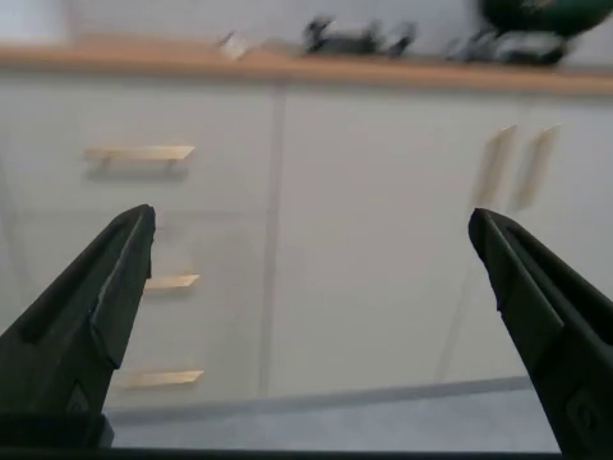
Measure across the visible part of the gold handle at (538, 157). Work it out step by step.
Real size ≈ 16.9 cm
Opposite edges: (522, 209), (548, 127)
Size in pixels = √((548 - 522)² + (209 - 127)²) = 86 px
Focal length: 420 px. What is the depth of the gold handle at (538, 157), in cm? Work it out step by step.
Distance from the camera = focal length × real size / size in pixels = 420 × 16.9 / 86 = 82.5 cm
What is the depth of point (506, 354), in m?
1.120
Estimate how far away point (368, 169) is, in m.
0.762
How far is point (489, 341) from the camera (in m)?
1.085
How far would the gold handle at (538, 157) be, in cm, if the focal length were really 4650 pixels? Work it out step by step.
Distance from the camera = focal length × real size / size in pixels = 4650 × 16.9 / 86 = 913.8 cm
